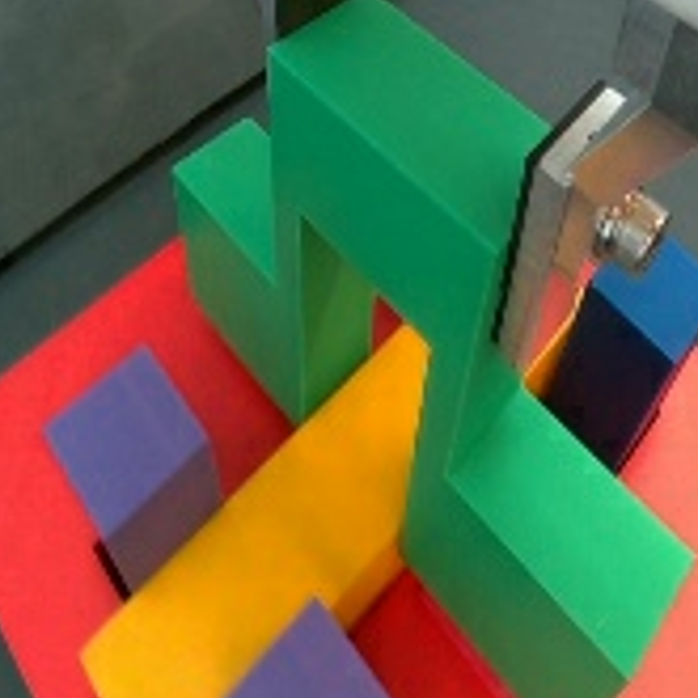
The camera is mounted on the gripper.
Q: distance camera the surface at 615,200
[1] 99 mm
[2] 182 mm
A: 1
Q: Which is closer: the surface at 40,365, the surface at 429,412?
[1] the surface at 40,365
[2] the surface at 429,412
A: 2
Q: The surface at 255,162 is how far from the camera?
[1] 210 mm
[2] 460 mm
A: 1
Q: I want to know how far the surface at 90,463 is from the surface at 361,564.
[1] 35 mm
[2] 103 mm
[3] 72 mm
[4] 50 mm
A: 3
